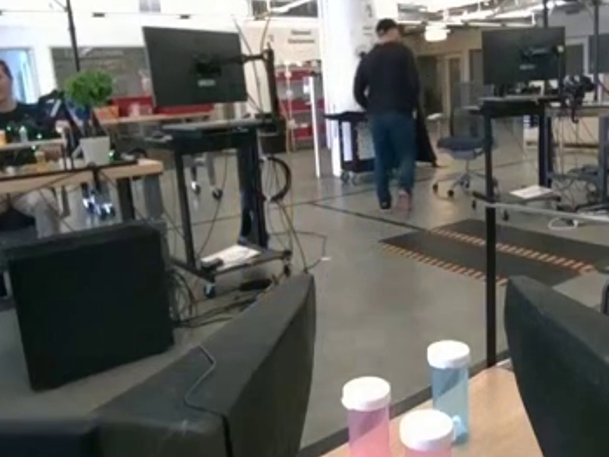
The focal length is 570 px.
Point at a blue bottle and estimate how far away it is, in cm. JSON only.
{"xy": [447, 353], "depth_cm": 35.2}
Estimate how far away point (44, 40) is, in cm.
401.6
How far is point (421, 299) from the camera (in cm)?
259.3
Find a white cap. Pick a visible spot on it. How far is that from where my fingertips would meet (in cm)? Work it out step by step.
Where the fingertips would meet: pixel (413, 299), depth ≈ 11.0 cm
White cap: pixel (365, 395), depth ≈ 31.6 cm
Ahead = object depth − fingertip depth = 31.6 − 11.0 = 20.6 cm
Right of the fingertips ≈ -0.8 cm
Down from the fingertips ≈ 9.0 cm
Straight-line distance = √(ahead² + right² + down²) = √(20.6² + (-0.8)² + 9.0²) = 22.5 cm
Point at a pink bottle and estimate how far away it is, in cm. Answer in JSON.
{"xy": [428, 424], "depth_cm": 28.6}
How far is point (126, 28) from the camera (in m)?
4.158
